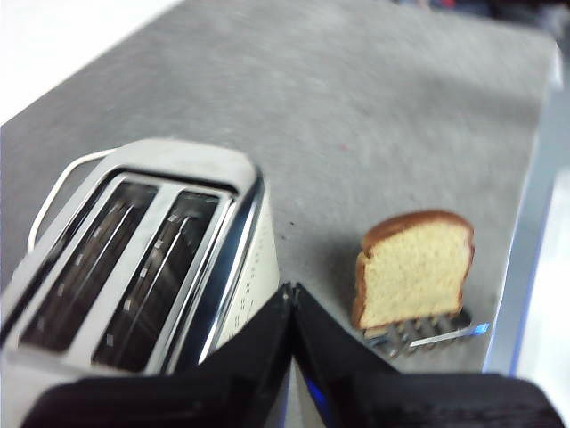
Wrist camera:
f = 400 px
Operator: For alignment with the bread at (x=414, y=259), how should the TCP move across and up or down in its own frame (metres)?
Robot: The sideways and vertical offset from the gripper's axis to the bread at (x=414, y=259) is 0.114 m to the right and 0.101 m down.
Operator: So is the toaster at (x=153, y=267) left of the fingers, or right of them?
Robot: It's left for the toaster at (x=153, y=267).
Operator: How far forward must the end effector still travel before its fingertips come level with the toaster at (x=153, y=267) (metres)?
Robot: Close to 0.170 m.
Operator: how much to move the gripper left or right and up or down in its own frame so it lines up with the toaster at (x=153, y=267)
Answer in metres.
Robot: Move the gripper 0.106 m to the left and 0.074 m down.
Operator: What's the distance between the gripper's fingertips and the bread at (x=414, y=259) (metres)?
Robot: It's 0.281 m.
